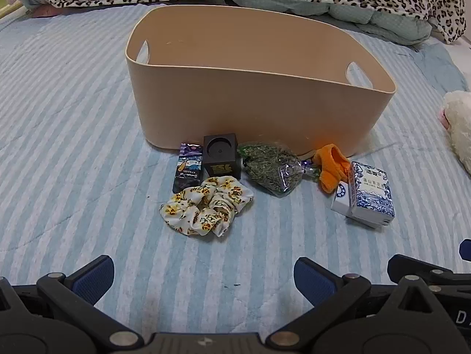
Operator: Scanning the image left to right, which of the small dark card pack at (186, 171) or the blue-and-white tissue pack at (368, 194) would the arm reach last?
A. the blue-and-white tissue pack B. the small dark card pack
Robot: A
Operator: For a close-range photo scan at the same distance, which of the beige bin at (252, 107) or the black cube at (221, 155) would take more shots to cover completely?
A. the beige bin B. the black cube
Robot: A
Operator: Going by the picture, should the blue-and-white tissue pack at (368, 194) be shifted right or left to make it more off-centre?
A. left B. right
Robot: B
